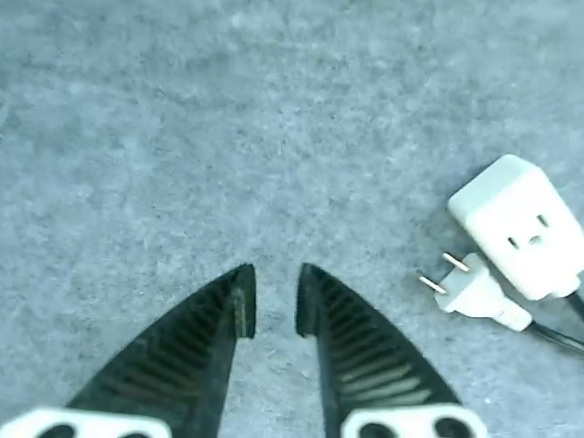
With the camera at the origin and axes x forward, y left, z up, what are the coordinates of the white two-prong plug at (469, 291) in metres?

(0.175, -0.069, -0.036)

